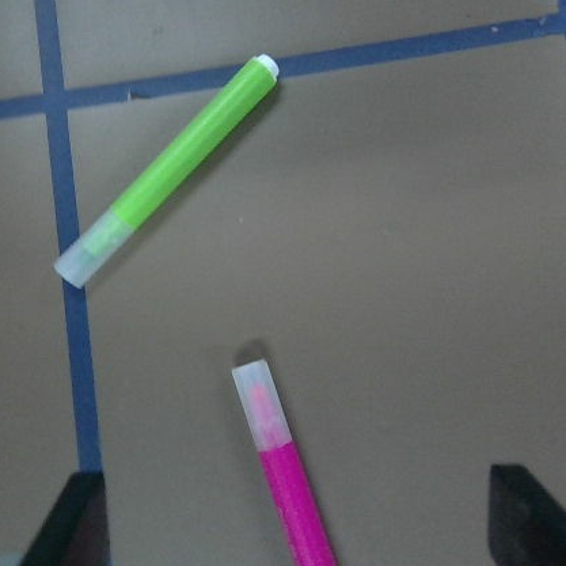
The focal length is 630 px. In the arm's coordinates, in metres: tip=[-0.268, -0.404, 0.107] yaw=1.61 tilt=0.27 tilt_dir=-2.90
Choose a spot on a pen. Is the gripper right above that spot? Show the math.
Pen: at (254, 79)
Spot straight below the gripper: (292, 442)
Offset right in the picture ~ -0.012 m
Offset up in the picture ~ 0.156 m
Picture right, in the arm's axes = (cos(yaw), sin(yaw)) = (cos(1.61), sin(1.61)) = (-0.039, 0.999)
Picture up, in the arm's axes = (-sin(yaw), cos(yaw)) = (-0.999, -0.039)
Move = offset right * picture right + offset up * picture up = -0.012 * (-0.039, 0.999) + 0.156 * (-0.999, -0.039) = (-0.155, -0.018) m
New position = tip + move = (-0.268, -0.404) + (-0.155, -0.018) = (-0.423, -0.422) m
Distance to move = sqrt((-0.155)**2 + (-0.018)**2) = 0.156 m
Lined up (within 0.02 m)? 0.156 >= 0.02, so no
